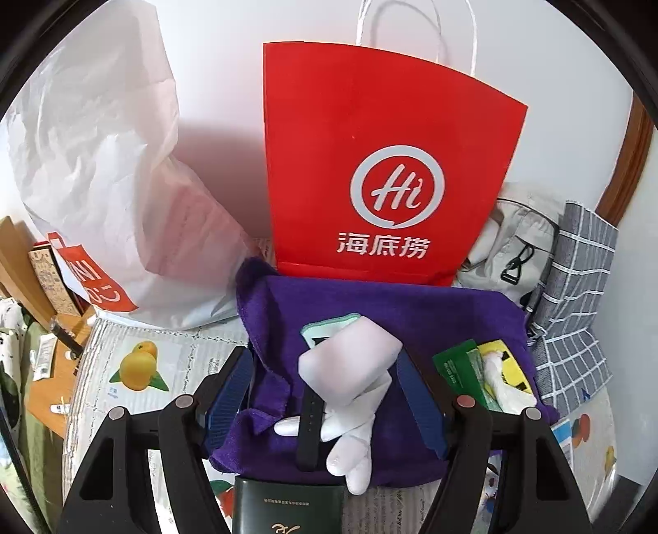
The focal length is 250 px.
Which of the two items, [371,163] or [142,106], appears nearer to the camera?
[142,106]

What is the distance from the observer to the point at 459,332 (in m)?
0.288

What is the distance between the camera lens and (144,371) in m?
0.222

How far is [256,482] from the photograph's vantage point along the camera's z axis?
0.428 ft

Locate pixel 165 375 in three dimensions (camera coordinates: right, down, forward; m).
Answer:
(-0.174, 0.099, 0.225)

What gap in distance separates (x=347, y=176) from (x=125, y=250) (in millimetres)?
180

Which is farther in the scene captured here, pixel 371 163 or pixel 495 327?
pixel 495 327

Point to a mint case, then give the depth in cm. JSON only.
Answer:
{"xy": [325, 329], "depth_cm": 26.8}

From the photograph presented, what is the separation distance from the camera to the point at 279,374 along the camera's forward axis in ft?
0.760

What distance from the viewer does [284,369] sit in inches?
9.55

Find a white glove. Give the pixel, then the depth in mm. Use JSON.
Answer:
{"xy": [357, 415], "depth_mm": 184}

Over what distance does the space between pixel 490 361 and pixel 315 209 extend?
0.241 meters

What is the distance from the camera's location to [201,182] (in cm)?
21.8

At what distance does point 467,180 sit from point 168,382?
361mm

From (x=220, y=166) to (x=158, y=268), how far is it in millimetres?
189

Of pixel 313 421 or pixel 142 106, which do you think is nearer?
pixel 142 106

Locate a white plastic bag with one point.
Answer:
(94, 164)

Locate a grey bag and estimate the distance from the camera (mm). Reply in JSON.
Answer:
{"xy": [514, 247], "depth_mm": 265}

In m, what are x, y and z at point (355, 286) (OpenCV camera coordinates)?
(0.035, 0.001, 0.285)

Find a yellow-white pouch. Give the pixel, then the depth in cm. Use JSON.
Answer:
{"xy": [503, 370], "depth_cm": 22.9}

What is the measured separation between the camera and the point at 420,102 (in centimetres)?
14.2

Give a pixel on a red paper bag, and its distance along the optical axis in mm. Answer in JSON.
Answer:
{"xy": [382, 164], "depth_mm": 184}

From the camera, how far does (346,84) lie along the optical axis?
13.6 cm
